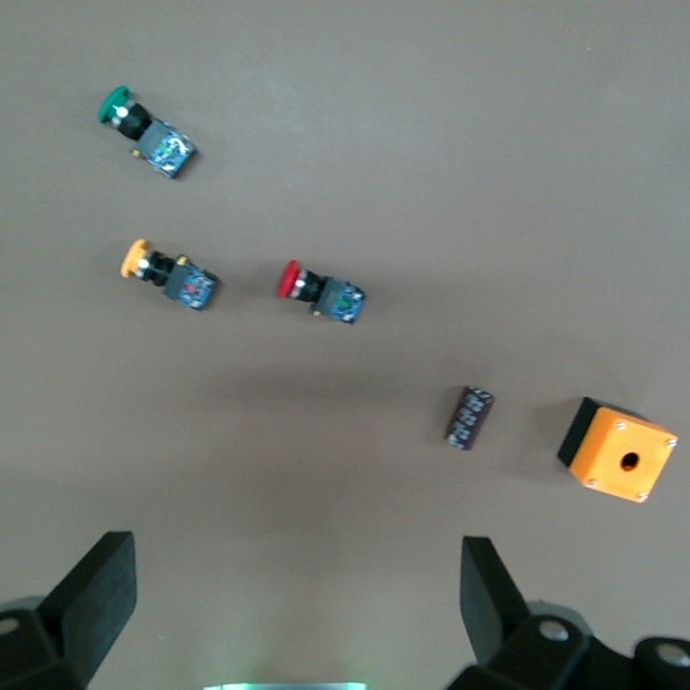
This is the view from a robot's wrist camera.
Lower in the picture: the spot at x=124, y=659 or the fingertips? the spot at x=124, y=659
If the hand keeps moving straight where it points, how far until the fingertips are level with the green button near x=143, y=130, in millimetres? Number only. 339
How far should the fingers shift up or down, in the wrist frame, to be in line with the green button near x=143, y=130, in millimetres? up 209
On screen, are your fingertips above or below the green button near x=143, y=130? below
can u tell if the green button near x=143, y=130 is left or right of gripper left
